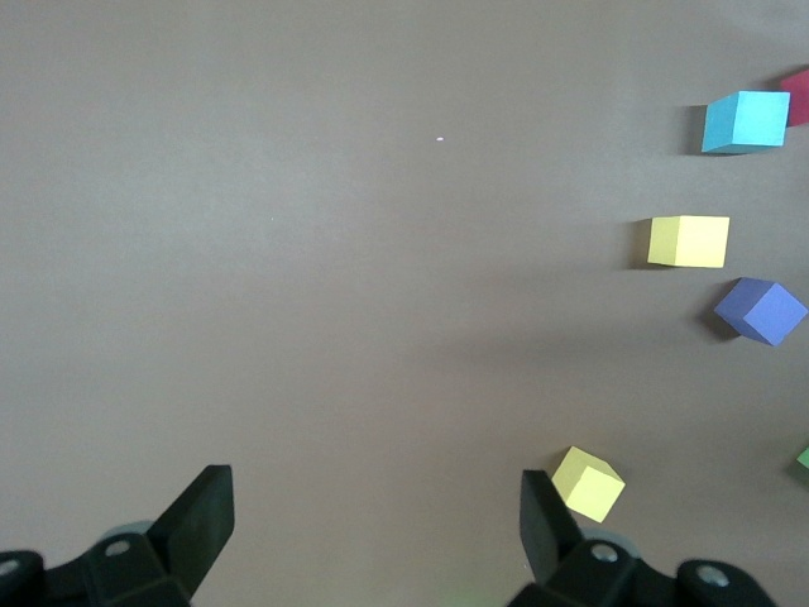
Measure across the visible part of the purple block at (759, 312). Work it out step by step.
Physical size ≈ 7.4 cm
Opposite edges: (741, 334), (781, 287)
Apparent size = sqrt((781 - 741)^2 + (334 - 287)^2) = 62 px
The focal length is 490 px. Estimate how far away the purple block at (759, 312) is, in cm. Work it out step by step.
Distance = focal length * physical size / apparent size = 490 * 7.4 / 62 = 58.5 cm
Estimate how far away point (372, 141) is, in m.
0.61
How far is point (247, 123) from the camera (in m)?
0.61
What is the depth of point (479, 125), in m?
0.61
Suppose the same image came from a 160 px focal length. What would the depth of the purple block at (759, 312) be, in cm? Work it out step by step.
Distance = focal length * physical size / apparent size = 160 * 7.4 / 62 = 19.1 cm
